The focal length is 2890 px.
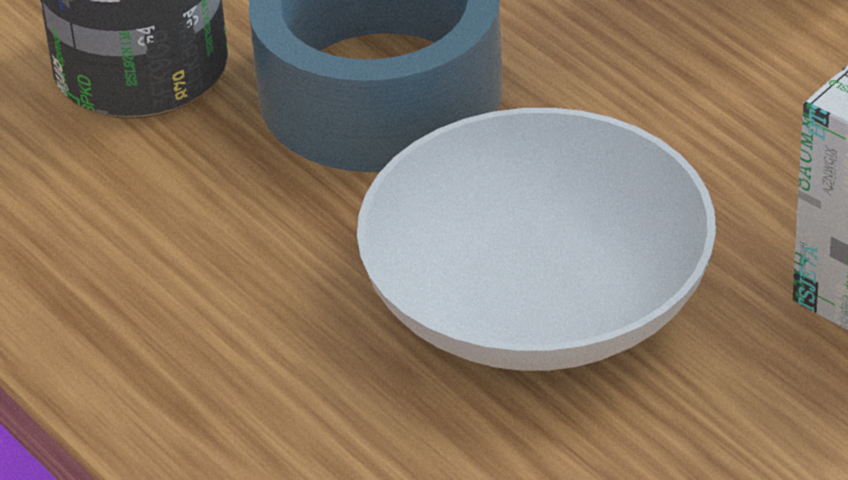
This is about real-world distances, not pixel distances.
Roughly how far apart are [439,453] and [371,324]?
7.2cm

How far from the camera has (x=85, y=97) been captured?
1186 millimetres

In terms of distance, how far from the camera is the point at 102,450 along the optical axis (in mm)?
1055

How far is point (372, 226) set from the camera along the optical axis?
1093 millimetres

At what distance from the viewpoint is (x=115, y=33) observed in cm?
115.6

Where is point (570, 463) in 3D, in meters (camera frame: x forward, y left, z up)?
(1.039, -0.053, -0.081)

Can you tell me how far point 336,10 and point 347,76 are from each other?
0.286 ft

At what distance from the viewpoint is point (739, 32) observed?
3.984ft

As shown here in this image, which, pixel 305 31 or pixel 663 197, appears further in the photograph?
pixel 305 31

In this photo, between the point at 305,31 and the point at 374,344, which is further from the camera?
the point at 305,31

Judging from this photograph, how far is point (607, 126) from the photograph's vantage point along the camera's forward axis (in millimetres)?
1122

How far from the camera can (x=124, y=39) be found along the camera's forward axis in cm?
115.8

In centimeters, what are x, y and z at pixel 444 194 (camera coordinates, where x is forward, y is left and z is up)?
(112.5, -0.8, 1.8)

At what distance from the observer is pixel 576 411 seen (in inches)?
41.66

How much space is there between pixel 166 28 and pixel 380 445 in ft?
0.698

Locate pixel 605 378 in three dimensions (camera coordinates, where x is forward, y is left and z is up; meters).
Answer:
(1.070, -0.067, -0.051)

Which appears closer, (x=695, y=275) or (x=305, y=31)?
(x=695, y=275)

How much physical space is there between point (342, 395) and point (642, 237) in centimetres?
13.5

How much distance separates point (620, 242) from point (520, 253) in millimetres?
39

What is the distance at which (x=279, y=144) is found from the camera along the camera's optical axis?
1176mm

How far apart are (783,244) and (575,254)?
3.19 inches
